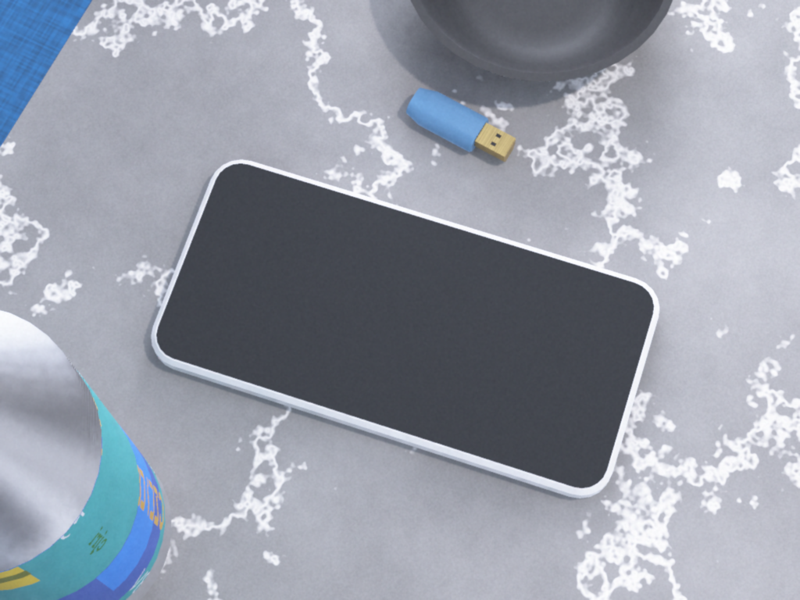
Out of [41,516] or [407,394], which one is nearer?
[41,516]

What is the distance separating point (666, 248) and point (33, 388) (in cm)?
25.3

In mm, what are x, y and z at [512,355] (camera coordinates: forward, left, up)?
(529, -37, -18)

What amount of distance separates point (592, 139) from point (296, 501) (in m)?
0.163

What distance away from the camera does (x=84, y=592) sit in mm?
458

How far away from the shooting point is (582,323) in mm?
532

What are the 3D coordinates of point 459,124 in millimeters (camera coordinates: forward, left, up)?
(552, -21, 60)

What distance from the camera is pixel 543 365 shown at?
52.8cm

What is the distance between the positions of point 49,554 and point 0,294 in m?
0.165

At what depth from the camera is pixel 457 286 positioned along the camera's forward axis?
0.536m

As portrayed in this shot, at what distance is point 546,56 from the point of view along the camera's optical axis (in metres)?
0.564

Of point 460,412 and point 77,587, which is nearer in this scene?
point 77,587

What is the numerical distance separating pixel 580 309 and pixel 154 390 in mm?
145

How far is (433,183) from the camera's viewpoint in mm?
556

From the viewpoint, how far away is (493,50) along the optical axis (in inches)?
22.18

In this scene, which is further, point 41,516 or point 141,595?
point 141,595

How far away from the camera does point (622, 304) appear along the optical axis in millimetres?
534
